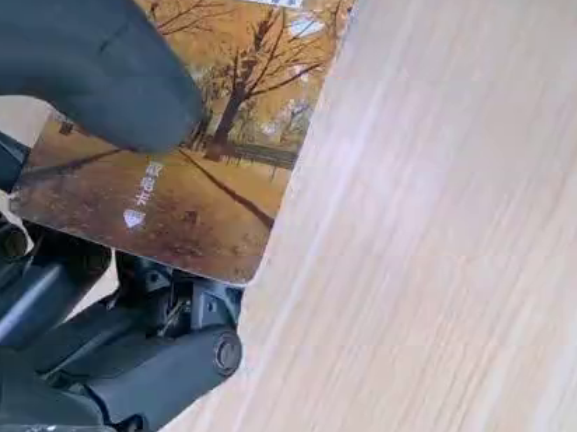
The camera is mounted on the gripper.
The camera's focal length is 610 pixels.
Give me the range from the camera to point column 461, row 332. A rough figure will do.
I'd estimate 268 millimetres.
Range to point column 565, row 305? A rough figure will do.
I'd estimate 290 millimetres.
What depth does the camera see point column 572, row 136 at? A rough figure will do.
I'd say 297 millimetres.
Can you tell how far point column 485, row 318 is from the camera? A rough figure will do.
273 millimetres.
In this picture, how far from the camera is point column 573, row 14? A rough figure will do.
Depth: 301 millimetres.
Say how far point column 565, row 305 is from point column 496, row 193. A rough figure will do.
I get 60 millimetres.
